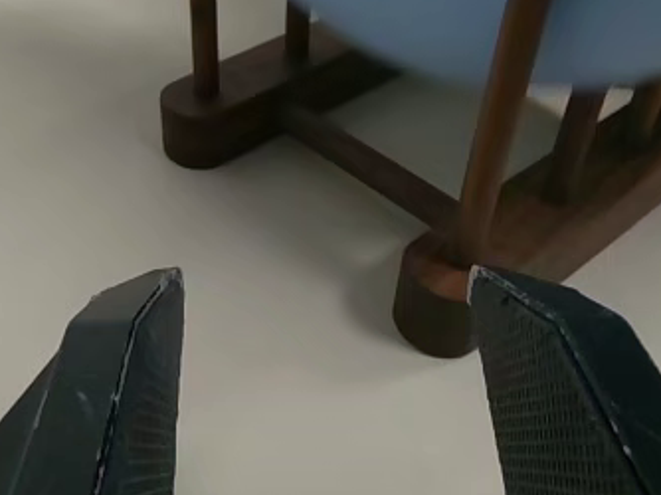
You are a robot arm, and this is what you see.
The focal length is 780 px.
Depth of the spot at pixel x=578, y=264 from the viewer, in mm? approximately 219 mm
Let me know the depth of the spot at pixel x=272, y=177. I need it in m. approximately 0.24 m
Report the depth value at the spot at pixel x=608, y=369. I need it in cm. approximately 7 cm
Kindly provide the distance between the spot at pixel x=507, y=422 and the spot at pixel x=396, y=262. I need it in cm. approximately 12 cm
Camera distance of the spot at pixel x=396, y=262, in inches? approximately 8 in
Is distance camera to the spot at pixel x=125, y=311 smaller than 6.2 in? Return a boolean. true
